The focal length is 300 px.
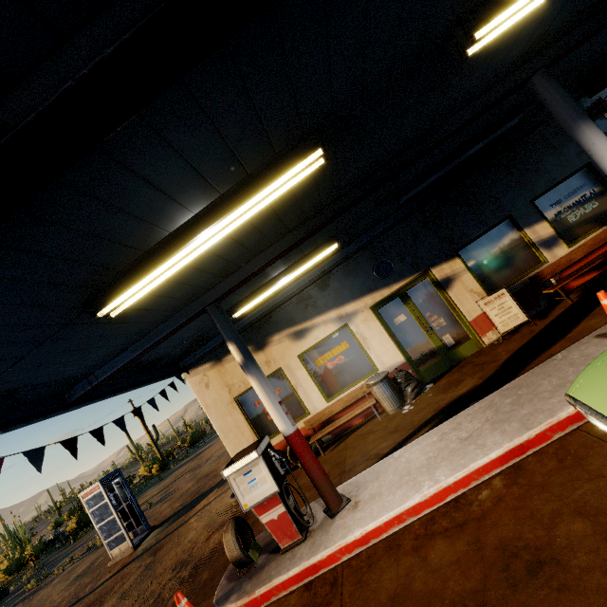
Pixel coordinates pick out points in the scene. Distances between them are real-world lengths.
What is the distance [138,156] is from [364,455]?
659cm

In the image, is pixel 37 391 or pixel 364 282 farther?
pixel 364 282

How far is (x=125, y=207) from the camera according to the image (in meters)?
2.40

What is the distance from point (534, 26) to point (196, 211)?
465 centimetres

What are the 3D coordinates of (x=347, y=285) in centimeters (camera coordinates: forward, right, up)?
(864, 126, 53)

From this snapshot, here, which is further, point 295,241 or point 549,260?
point 549,260

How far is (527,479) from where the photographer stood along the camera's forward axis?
342cm

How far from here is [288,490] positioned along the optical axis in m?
4.98

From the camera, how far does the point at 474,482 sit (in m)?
3.82

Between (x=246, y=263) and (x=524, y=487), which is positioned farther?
(x=246, y=263)

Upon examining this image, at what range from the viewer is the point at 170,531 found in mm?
10203

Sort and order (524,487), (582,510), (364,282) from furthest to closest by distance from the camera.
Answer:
(364,282), (524,487), (582,510)

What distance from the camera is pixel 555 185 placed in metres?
7.93

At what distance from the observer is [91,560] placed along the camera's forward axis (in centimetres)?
1352

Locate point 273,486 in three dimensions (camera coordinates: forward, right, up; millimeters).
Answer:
(4594, -452, -2763)

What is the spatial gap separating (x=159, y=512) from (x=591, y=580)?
16443 mm

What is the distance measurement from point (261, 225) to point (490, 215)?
702 cm

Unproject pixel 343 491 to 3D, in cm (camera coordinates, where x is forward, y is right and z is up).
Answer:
(521, 69, -323)

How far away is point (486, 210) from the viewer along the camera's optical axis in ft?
26.8

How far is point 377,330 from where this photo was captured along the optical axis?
8461 mm

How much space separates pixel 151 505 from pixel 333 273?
56.3 ft

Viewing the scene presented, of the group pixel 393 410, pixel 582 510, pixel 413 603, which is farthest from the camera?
pixel 393 410

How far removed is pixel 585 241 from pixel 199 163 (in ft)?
31.8
